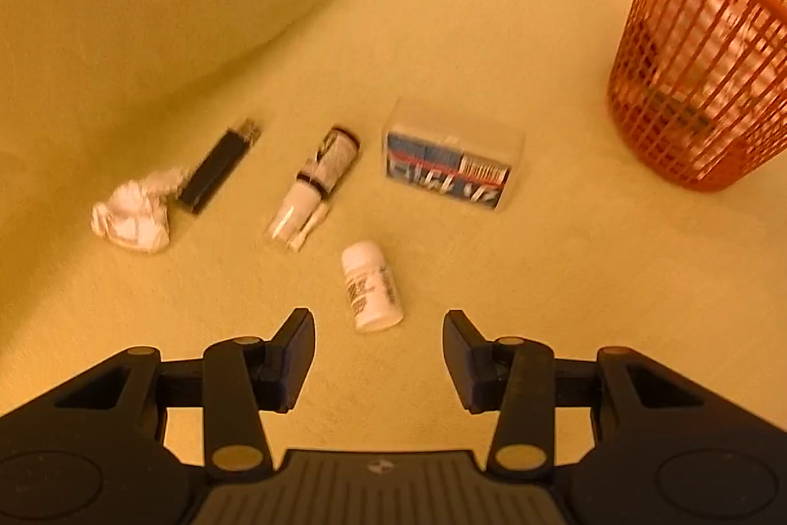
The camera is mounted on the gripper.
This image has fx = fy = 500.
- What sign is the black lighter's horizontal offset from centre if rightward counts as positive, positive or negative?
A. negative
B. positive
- A
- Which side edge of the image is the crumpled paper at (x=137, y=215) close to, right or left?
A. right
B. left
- B
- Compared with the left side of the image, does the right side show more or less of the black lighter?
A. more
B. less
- B
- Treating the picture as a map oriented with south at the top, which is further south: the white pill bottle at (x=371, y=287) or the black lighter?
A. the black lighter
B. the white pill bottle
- A
